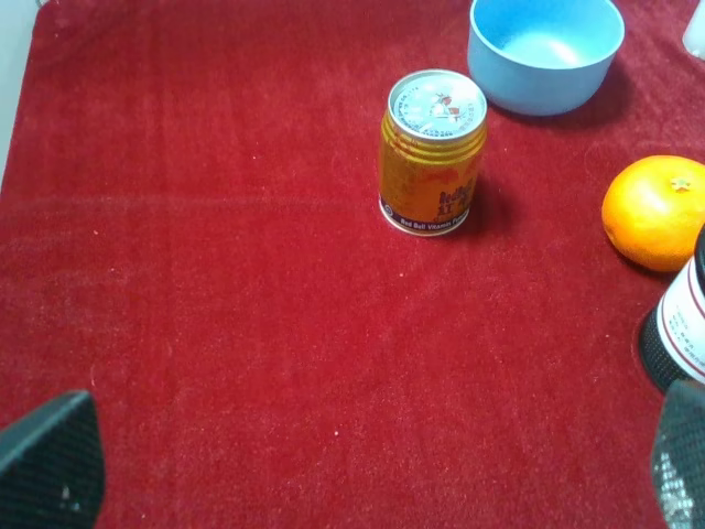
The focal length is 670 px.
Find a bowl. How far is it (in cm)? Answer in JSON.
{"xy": [540, 54], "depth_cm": 55.8}
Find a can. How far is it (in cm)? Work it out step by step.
Location: (434, 121)
Edges: (425, 235), (439, 69)
Size in pixels = √((439 - 425)² + (235 - 69)²) = 167 px
Actual size ≈ 10.7 cm
Depth = focal length · actual size / size in pixels = 670 · 10.7 / 167 = 42.9 cm
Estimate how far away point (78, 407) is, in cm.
10.1
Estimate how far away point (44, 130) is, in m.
0.512
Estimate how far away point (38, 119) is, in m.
0.519
